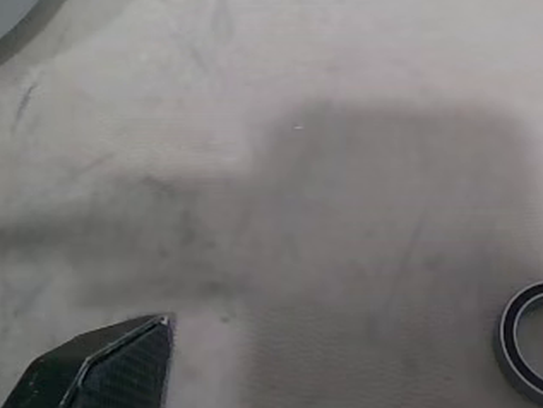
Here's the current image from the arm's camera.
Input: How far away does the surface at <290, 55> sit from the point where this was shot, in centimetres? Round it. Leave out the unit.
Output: 14
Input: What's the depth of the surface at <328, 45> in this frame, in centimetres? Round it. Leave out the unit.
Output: 14
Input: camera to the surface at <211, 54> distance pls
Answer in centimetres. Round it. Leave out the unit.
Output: 14
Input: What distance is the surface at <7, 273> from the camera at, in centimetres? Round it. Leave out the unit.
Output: 11
